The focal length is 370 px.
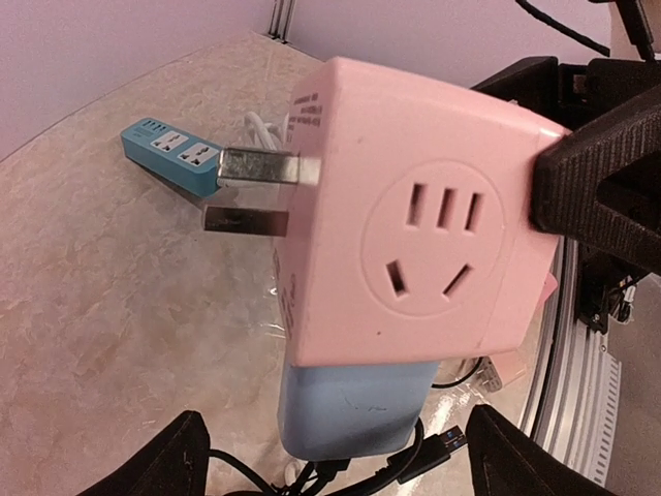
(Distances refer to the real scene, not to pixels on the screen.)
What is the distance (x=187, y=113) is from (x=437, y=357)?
503 millimetres

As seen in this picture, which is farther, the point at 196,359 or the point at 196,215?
the point at 196,215

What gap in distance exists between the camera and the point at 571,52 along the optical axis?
0.462 m

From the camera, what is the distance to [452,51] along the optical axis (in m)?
0.585

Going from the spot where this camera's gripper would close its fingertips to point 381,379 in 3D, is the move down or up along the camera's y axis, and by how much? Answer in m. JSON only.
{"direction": "up", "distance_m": 0.018}

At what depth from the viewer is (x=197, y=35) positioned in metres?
0.553

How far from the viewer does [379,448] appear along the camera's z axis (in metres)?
0.097

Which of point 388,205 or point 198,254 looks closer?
point 388,205

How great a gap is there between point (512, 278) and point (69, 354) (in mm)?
339

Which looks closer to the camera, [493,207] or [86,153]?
[493,207]

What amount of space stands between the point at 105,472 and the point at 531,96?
1.198ft

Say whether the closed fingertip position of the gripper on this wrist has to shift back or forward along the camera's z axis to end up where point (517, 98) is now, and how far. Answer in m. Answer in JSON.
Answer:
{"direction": "forward", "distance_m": 0.029}

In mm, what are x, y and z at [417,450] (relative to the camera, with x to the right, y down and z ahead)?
(40, 95, 151)

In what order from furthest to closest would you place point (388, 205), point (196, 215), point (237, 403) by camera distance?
point (196, 215), point (237, 403), point (388, 205)

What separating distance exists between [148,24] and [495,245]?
599mm

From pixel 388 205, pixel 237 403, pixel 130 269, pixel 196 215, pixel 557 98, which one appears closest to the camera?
pixel 388 205

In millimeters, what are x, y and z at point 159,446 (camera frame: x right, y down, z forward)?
(-41, 47, 71)

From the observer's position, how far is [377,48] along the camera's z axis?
2.174 feet

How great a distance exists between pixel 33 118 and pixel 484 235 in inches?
21.70

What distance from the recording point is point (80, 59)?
0.374 meters

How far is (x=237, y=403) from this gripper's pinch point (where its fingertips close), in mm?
217

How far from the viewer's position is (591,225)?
0.065 metres

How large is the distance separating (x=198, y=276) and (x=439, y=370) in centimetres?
25.6

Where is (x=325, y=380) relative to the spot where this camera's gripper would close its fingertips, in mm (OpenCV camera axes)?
(-3, -19, -11)

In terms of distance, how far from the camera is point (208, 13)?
21.04 inches

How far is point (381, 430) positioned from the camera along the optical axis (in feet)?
0.308

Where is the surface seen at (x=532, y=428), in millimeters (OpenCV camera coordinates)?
(223, 199, 330)
